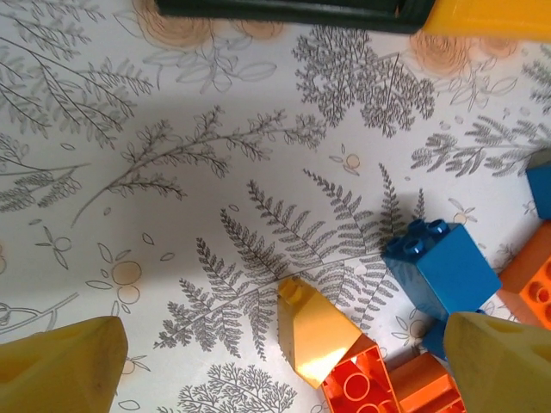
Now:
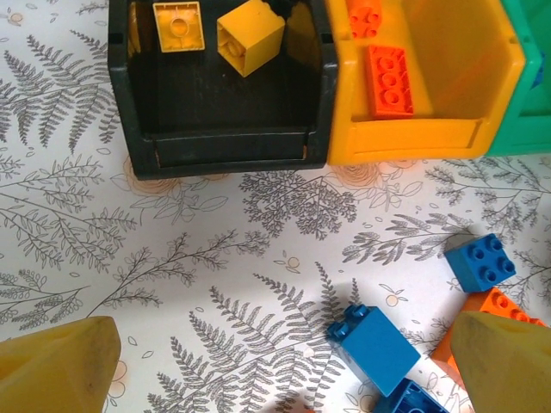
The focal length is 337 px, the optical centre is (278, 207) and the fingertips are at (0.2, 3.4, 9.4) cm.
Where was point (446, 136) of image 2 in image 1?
out of view
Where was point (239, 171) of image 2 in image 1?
[302, 22]
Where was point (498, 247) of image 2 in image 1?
out of view
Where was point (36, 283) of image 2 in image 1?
[15, 153]
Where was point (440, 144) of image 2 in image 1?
out of view
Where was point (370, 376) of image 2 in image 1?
[442, 300]
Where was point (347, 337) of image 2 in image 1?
[424, 256]
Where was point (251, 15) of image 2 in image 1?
out of view
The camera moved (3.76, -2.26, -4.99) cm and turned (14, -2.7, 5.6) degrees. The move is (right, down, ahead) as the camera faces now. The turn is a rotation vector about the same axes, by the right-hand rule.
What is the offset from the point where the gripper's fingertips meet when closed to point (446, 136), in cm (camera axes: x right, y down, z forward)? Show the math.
In image 1: out of view, so can't triangulate
Depth ≈ 22.8 cm
Right of the camera = (x - centre x) · depth / focal length = (446 - 278) · 22.8 / 337 = 11.4 cm
Down from the camera = (y - centre y) · depth / focal length = (136 - 207) · 22.8 / 337 = -4.8 cm
From the fingertips = (right, down, depth) - fingertips = (11.4, -4.8, 22.8) - (0.2, 3.4, 9.4) = (11.2, -8.2, 13.4) cm
Is that point where the fingertips would close? no
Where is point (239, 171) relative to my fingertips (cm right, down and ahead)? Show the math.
In image 1: (302, 22)
Lens distortion: small
Corrected for the turn = (302, 22) rotated by (-14, 2.7, -5.6) degrees = (302, 116)
Parallax in x = 302 - 239 = 63 px
Pixels from centre = 302 - 278 = 24 px
Depth = (focal length · move right - pixels from centre · move ahead) / parallax = (337 · 3.76 - 24 · (-4.99)) / 63 = (1267.12 - (-119.76)) / 63 = 1386.88 / 63 = 22.0 cm
Right of the camera = (x - centre x) · depth / focal length = (239 - 278) · 22.0 / 337 = -2.5 cm
Down from the camera = (y - centre y) · depth / focal length = (171 - 207) · 22.0 / 337 = -2.4 cm
From the fingertips = (right, down, depth) - fingertips = (-2.5, -2.4, 22.0) - (0.2, 3.4, 9.4) = (-2.7, -5.8, 12.6) cm
Is that point where the fingertips would close? no
